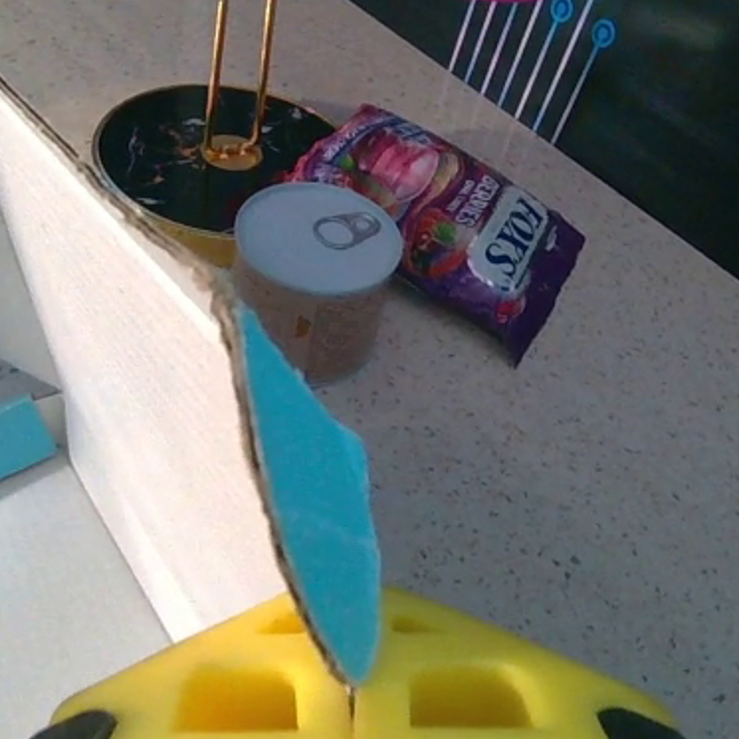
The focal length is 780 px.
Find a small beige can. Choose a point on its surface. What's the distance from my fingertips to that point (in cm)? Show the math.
Where the fingertips would meet: at (353, 626), depth ~ 9.3 cm
Small beige can: at (319, 250), depth ~ 34.3 cm
Ahead = object depth - fingertip depth = 34.3 - 9.3 = 25.0 cm
Right of the fingertips ~ -1.1 cm
Down from the fingertips ~ -7.3 cm
Total distance = sqrt(ahead**2 + right**2 + down**2) = sqrt(25.0**2 + (-1.1)**2 + (-7.3)**2) = 26.1 cm
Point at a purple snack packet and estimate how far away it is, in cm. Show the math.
Position in the image: (490, 252)
Edges: (333, 134), (554, 302)
Span in the image = sqrt((554 - 333)**2 + (302 - 134)**2) = 278 px
True span ~ 15.8 cm
Depth = focal length * true span / span in the image = 780 * 15.8 / 278 = 44.3 cm
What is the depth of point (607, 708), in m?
0.063
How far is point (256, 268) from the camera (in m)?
0.327
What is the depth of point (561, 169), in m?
0.546
